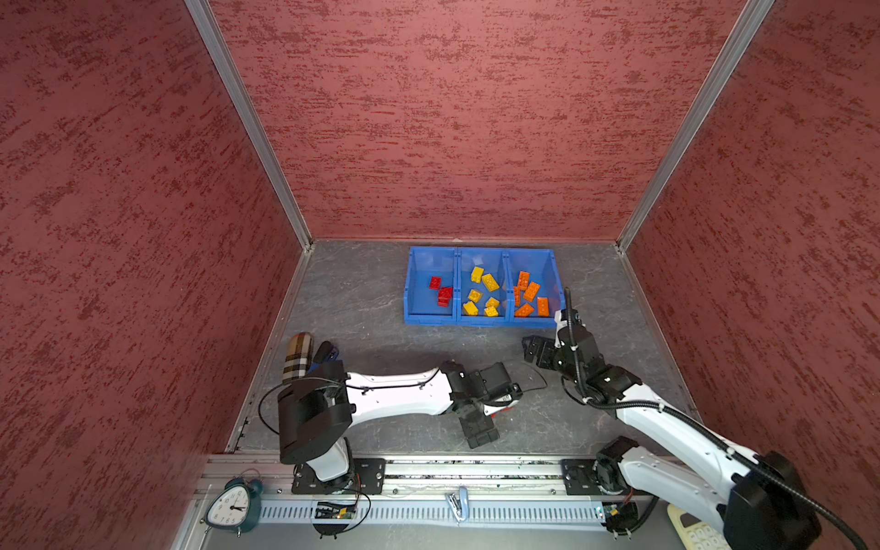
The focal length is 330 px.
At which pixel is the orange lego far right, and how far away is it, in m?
(523, 279), 1.106 m
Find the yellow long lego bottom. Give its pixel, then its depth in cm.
(490, 282), 109.9 cm
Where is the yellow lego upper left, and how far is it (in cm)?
(470, 310), 101.2 cm
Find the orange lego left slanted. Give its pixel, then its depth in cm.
(526, 310), 104.1 cm
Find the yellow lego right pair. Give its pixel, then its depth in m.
(474, 295), 1.069 m
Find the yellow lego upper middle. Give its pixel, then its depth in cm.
(477, 272), 112.1 cm
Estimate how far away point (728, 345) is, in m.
0.802
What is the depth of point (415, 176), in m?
1.053
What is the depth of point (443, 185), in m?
1.073
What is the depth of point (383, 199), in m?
1.126
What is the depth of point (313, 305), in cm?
106.3
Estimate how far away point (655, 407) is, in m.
0.534
